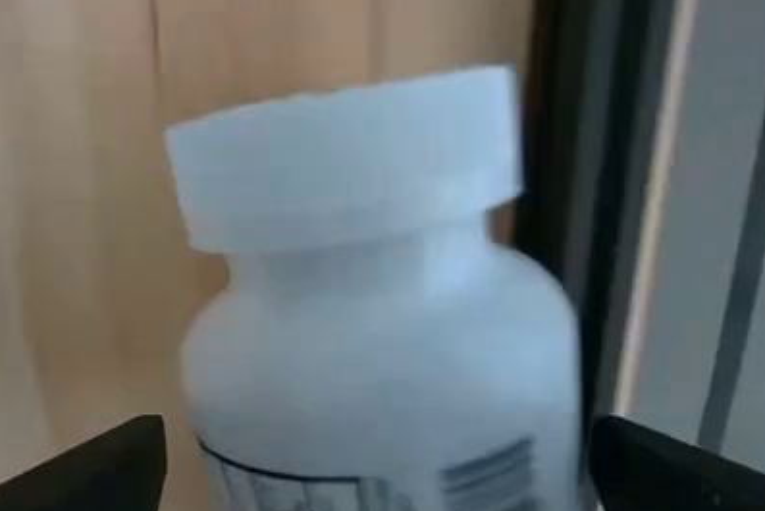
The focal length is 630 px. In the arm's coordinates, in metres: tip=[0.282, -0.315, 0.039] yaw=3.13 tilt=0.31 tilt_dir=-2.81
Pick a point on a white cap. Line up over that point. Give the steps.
White cap: at (363, 162)
Going straight down, the gripper lands at: (387, 439)
Gap right in the picture ≈ -0.011 m
Gap up in the picture ≈ 0.047 m
Picture right, in the arm's axes = (cos(yaw), sin(yaw)) = (cos(3.13), sin(3.13)) = (-1.000, 0.012)
Picture up, in the arm's axes = (-sin(yaw), cos(yaw)) = (-0.012, -1.000)
Move = gap right × picture right + gap up × picture up = -0.011 × (-1.000, 0.012) + 0.047 × (-0.012, -1.000) = (0.010, -0.047) m
New position = tip + move = (0.282, -0.315) + (0.010, -0.047) = (0.292, -0.362) m
Distance to move = √(0.010² + (-0.047)²) = 0.048 m
Lined up to begin with (within 0.02 m)? 0.048 ≥ 0.02, so no
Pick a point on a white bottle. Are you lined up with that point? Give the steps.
White bottle: at (380, 357)
Going straight down, the gripper lands at: (387, 439)
Gap right in the picture ≈ -0.008 m
Gap up in the picture ≈ 0.021 m
Picture right, in the arm's axes = (cos(yaw), sin(yaw)) = (cos(3.13), sin(3.13)) = (-1.000, 0.012)
Picture up, in the arm's axes = (-sin(yaw), cos(yaw)) = (-0.012, -1.000)
Move = gap right × picture right + gap up × picture up = -0.008 × (-1.000, 0.012) + 0.021 × (-0.012, -1.000) = (0.008, -0.021) m
New position = tip + move = (0.282, -0.315) + (0.008, -0.021) = (0.290, -0.336) m
Distance to move = √(0.008² + (-0.021)²) = 0.022 m
Lined up (within 0.02 m)? 0.022 ≥ 0.02, so no
